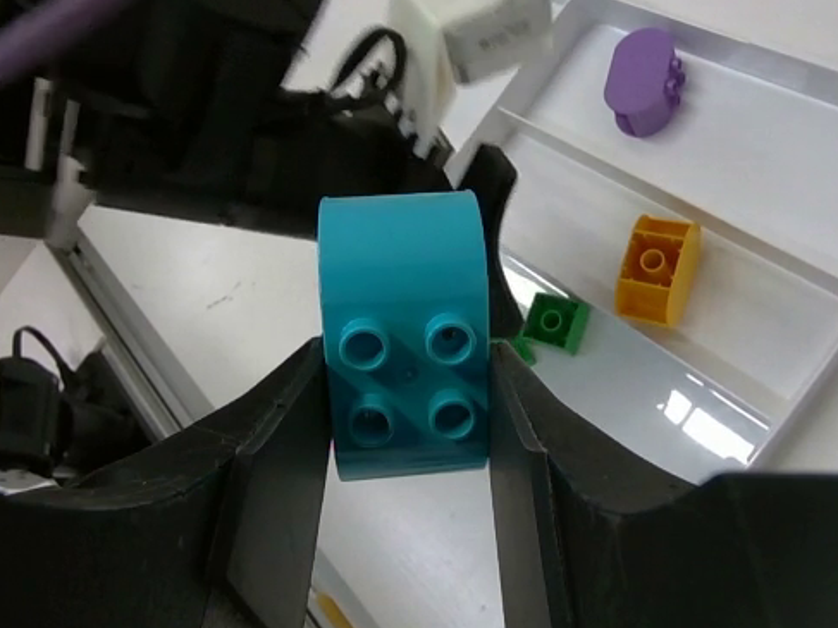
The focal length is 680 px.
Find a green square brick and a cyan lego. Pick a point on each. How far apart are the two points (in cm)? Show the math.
Green square brick: pixel (556, 319), depth ≈ 42.3 cm
Cyan lego: pixel (400, 257), depth ≈ 12.8 cm
Offset in the image plane ≈ 8.8 cm
Depth offset = 42.3 − 12.8 = 29.5 cm
Distance = √(offset in the image plane² + depth offset²) = √(8.8² + 29.5²) = 30.8 cm
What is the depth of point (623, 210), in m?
0.44
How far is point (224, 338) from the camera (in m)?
0.58
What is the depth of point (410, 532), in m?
0.44
